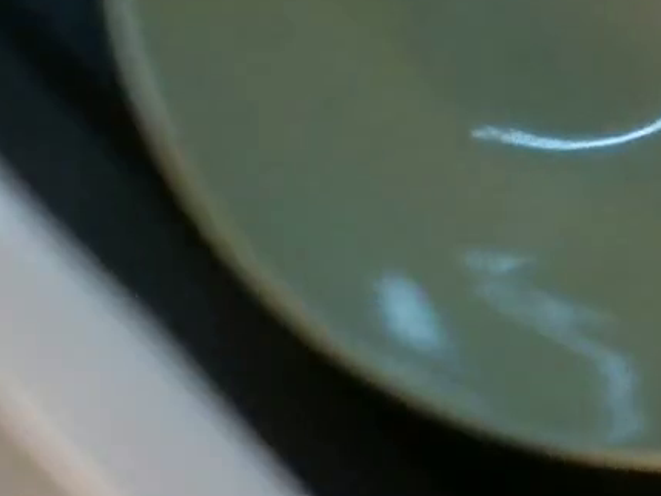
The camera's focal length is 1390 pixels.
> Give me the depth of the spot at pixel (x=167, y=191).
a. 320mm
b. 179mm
a. 320mm
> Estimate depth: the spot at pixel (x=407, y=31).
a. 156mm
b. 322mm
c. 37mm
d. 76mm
b. 322mm
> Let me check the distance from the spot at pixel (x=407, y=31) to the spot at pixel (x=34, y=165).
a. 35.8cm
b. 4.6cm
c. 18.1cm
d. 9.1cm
d. 9.1cm
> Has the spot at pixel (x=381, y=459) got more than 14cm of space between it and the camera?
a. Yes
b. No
a. Yes
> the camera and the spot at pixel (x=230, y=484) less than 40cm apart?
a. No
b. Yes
b. Yes
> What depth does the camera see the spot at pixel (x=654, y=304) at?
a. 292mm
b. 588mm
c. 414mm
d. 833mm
a. 292mm
